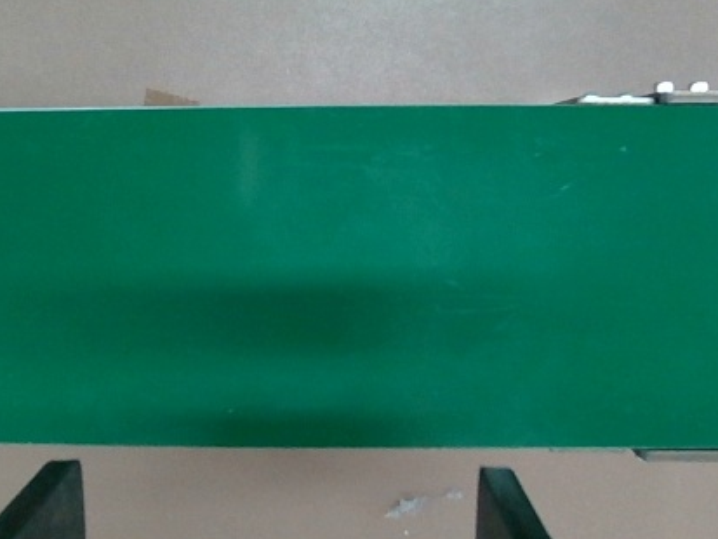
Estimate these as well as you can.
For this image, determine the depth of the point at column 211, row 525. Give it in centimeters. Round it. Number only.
39

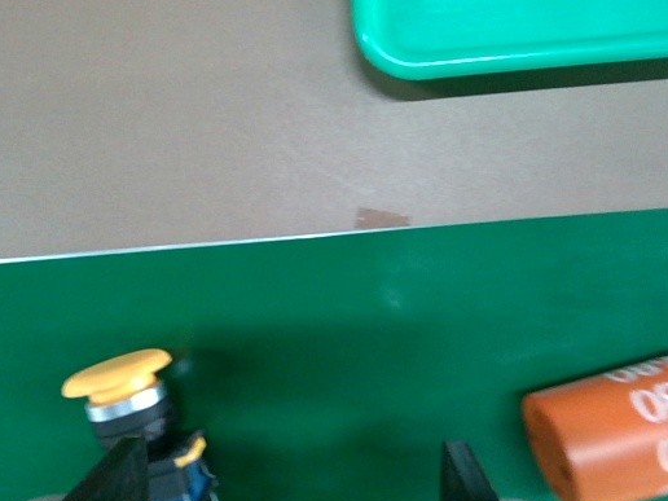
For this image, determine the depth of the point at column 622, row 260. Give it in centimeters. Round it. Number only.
20

